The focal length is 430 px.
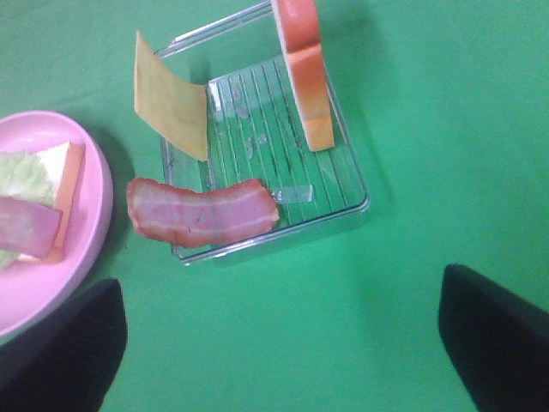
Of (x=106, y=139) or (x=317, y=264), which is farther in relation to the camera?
(x=106, y=139)

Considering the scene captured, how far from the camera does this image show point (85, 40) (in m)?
0.465

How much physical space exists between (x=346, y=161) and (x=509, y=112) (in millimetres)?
117

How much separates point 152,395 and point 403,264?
7.65 inches

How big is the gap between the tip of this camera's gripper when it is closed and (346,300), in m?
0.179

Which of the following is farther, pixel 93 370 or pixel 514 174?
pixel 514 174

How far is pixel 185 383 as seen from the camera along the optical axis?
11.67 inches

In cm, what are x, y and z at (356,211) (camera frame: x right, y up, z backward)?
(5.0, -1.3, -26.0)

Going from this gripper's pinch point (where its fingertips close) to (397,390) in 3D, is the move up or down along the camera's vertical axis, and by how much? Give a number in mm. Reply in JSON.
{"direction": "down", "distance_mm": 89}

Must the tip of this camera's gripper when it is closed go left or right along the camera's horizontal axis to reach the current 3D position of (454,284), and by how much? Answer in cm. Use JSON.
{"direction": "right", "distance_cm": 4.6}

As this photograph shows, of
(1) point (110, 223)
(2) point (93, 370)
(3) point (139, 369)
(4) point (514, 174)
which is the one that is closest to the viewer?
(2) point (93, 370)

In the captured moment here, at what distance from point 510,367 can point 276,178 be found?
254mm

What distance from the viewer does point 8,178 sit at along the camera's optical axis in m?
0.385

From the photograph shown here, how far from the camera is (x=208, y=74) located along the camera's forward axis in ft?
1.283

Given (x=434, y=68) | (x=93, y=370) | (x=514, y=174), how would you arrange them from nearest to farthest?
(x=93, y=370) < (x=514, y=174) < (x=434, y=68)

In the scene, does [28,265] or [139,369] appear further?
[28,265]

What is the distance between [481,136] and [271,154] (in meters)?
0.154

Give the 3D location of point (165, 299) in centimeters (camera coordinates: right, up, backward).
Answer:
(-8.2, -8.2, -32.5)

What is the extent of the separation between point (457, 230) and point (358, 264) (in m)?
0.068

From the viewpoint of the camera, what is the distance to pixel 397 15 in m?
0.363

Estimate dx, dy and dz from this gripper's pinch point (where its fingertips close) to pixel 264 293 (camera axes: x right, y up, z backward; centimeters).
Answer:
(-0.7, -4.2, -18.4)

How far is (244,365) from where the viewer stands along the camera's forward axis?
290 millimetres

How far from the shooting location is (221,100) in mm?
382

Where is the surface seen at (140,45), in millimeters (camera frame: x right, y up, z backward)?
(-99, 107, -318)

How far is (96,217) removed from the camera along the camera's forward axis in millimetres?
333

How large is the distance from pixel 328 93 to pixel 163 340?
8.24 inches

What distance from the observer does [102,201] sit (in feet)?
1.114
